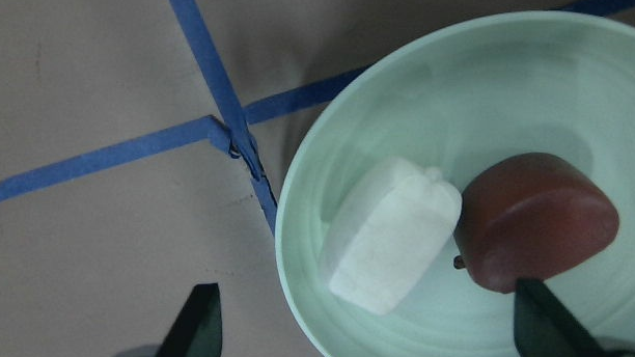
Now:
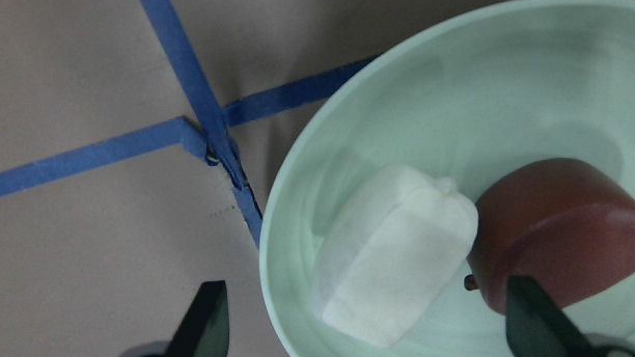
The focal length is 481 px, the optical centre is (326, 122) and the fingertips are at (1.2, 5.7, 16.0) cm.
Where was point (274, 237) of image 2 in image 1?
[287, 222]
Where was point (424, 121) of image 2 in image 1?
[418, 120]
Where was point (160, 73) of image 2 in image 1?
[191, 78]
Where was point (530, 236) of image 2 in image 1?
[506, 218]
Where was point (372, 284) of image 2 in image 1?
[371, 257]
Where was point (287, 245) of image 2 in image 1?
[299, 229]
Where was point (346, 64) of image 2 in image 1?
[350, 71]
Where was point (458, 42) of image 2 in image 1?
[446, 50]
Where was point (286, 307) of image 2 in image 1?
[298, 285]
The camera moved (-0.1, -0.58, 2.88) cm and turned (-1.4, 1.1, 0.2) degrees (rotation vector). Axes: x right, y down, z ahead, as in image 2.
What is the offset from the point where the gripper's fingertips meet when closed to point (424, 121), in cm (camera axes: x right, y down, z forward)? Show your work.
Same point in image 1: (418, 120)
Lens distortion: small
With the camera's turn undone = (418, 120) rotated by (1.4, -1.1, -0.2) degrees = (408, 108)
Parallax in x = 408 - 424 = -16 px
Pixels from centre = 408 - 326 = 82 px
Depth = (focal length × move right - pixels from centre × move ahead) / parallax = (481 × (-0.1) - 82 × 2.88) / (-16) = (-48.1 - 236.16) / (-16) = -284.26 / (-16) = 17.8 cm
Right of the camera = (x - centre x) × depth / focal length = (424 - 326) × 17.8 / 481 = 3.6 cm
Down from the camera = (y - centre y) × depth / focal length = (121 - 122) × 17.8 / 481 = 0.0 cm
Offset = (right, down, depth) - fingertips = (3.6, 0.0, 17.8) - (1.2, 5.7, 16.0) = (2.4, -5.7, 1.8) cm
Between the fingers? no
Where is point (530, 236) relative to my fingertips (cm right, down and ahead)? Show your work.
Same point in image 1: (506, 218)
Lens distortion: small
With the camera's turn undone = (506, 218) rotated by (1.4, -1.1, -0.2) degrees = (495, 205)
Parallax in x = 495 - 530 = -35 px
Pixels from centre = 495 - 326 = 169 px
Depth = (focal length × move right - pixels from centre × move ahead) / parallax = (481 × (-0.1) - 169 × 2.88) / (-35) = (-48.1 - 486.72) / (-35) = -534.82 / (-35) = 15.3 cm
Right of the camera = (x - centre x) × depth / focal length = (530 - 326) × 15.3 / 481 = 6.5 cm
Down from the camera = (y - centre y) × depth / focal length = (236 - 122) × 15.3 / 481 = 3.6 cm
Offset = (right, down, depth) - fingertips = (6.5, 3.6, 15.3) - (1.2, 5.7, 16.0) = (5.3, -2.1, -0.7) cm
Between the fingers? no
